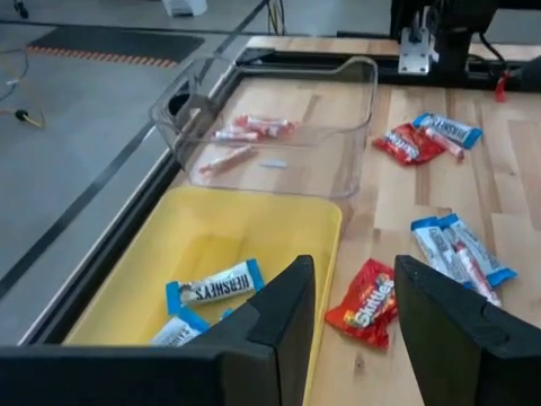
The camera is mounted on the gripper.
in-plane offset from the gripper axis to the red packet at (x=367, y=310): Right by 31 mm / down by 145 mm.
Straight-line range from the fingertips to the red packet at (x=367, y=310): 233 mm.
